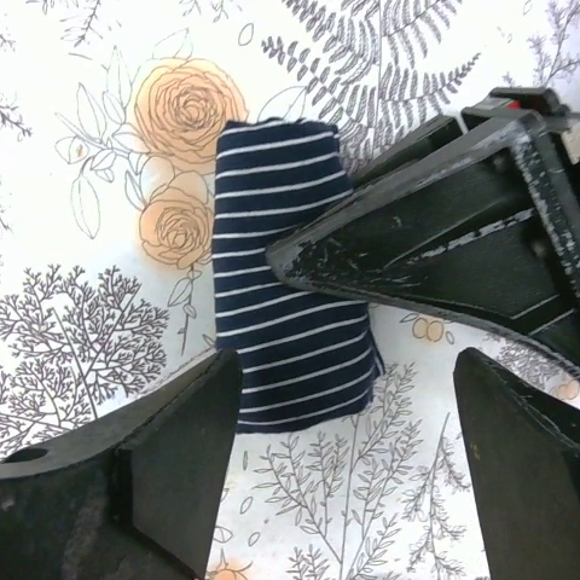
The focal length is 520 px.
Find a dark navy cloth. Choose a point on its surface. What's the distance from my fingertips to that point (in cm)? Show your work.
Where the fingertips would meet: pixel (346, 360), depth ≈ 14.9 cm
Dark navy cloth: pixel (300, 335), depth ≈ 17.9 cm
Ahead = object depth - fingertip depth = 17.9 - 14.9 = 3.0 cm
Right of the fingertips ≈ -1.6 cm
Down from the fingertips ≈ -0.5 cm
Total distance = √(ahead² + right² + down²) = √(3.0² + (-1.6)² + (-0.5)²) = 3.4 cm
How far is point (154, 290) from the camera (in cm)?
18.6
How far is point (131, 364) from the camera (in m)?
0.186
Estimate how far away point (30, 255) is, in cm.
16.9
